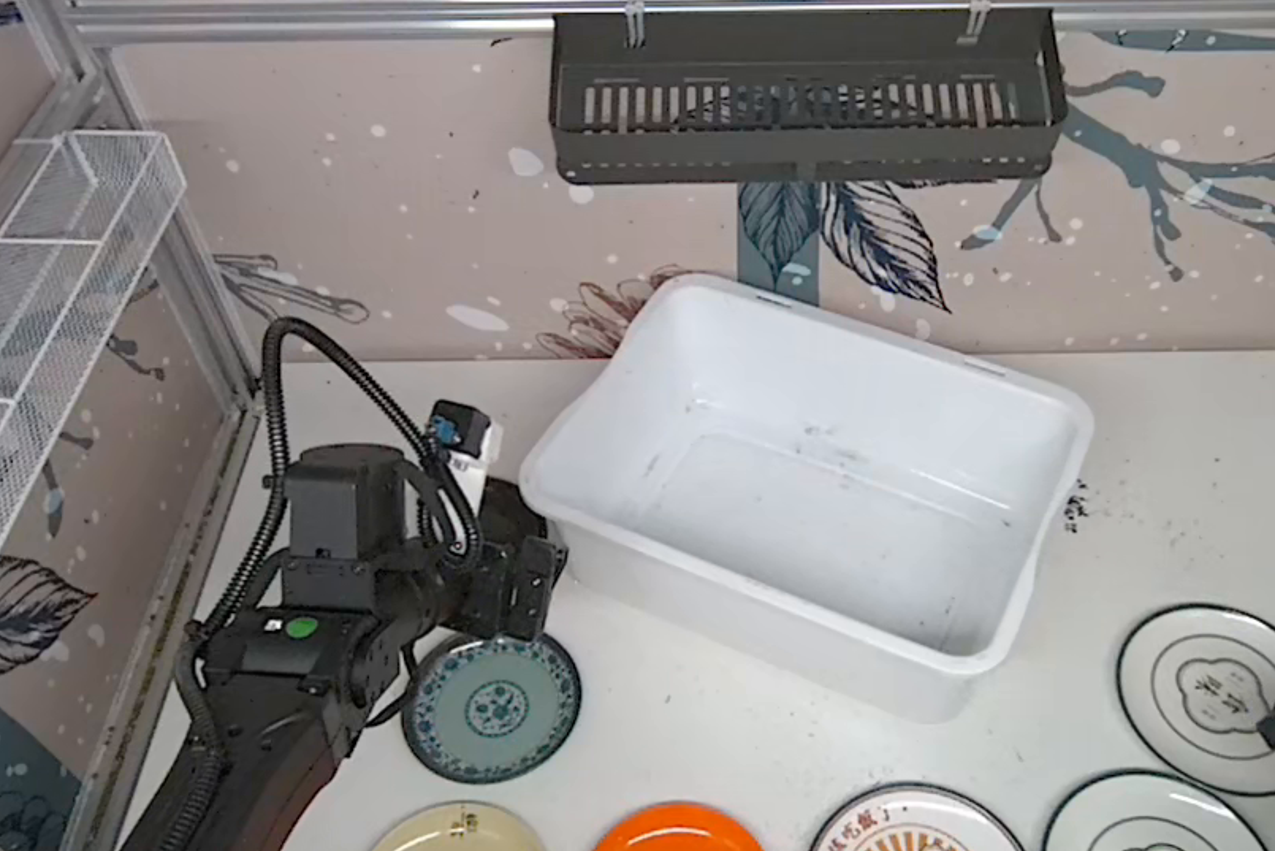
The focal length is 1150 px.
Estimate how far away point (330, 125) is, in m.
1.057
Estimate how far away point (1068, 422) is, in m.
1.002
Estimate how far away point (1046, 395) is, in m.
1.020
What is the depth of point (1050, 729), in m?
0.960
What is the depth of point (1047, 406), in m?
1.013
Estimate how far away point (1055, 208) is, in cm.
114.2
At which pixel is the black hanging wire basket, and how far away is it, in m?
(756, 97), 1.071 m
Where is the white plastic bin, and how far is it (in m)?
(852, 499), 1.128 m
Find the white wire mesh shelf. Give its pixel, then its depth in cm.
(15, 300), 85.4 cm
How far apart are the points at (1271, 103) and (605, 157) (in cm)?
60.5
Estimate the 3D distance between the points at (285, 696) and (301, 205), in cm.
71.2
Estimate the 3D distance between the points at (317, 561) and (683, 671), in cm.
44.2
